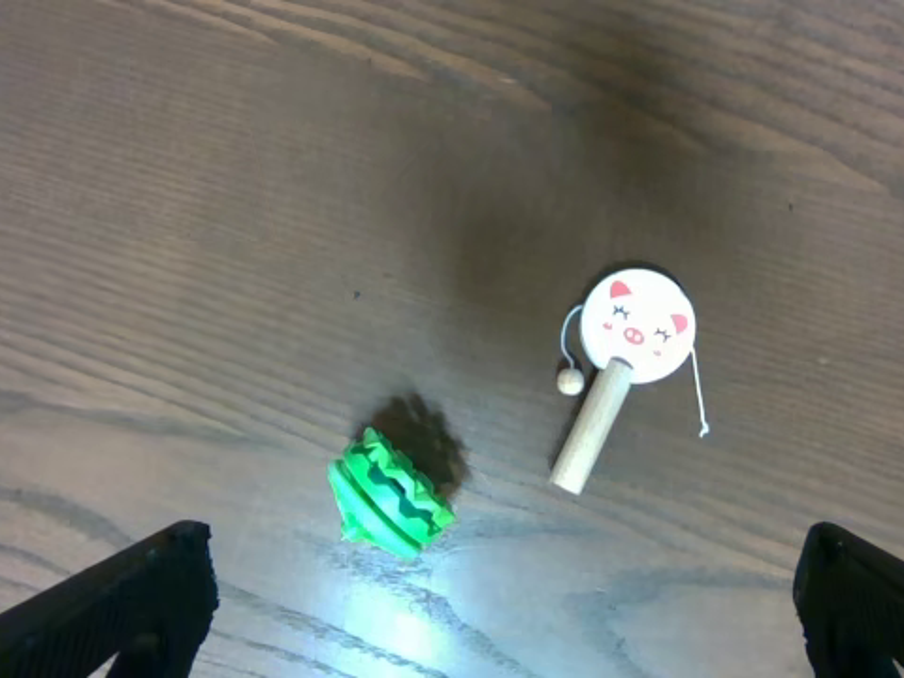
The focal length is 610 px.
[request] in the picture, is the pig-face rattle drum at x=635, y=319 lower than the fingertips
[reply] No
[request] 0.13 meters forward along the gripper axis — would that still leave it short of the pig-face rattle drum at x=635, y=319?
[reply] Yes
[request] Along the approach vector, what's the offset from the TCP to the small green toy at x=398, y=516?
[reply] 10.4 centimeters
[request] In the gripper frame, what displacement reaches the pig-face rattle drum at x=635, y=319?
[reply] 6.1 centimeters to the right, then 3.8 centimeters down, then 17.4 centimeters forward
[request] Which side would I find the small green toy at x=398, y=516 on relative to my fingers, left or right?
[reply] Left
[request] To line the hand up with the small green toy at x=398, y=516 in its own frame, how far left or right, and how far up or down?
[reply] 3.6 centimeters to the left, then 8.6 centimeters down
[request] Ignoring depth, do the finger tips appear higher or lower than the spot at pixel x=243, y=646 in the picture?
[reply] Higher
